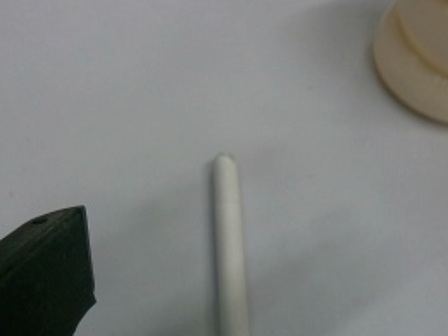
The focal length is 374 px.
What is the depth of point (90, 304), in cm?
8.9
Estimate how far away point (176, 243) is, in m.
0.183
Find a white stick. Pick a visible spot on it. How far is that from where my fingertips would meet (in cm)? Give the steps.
Where the fingertips would meet: at (273, 228), depth ≈ 11.2 cm
White stick: at (232, 285), depth ≈ 17.1 cm
Ahead = object depth - fingertip depth = 17.1 - 11.2 = 5.9 cm
Right of the fingertips ≈ -1.3 cm
Down from the fingertips ≈ 3.0 cm
Straight-line distance = √(ahead² + right² + down²) = √(5.9² + (-1.3)² + 3.0²) = 6.7 cm
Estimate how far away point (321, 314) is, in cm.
17.7
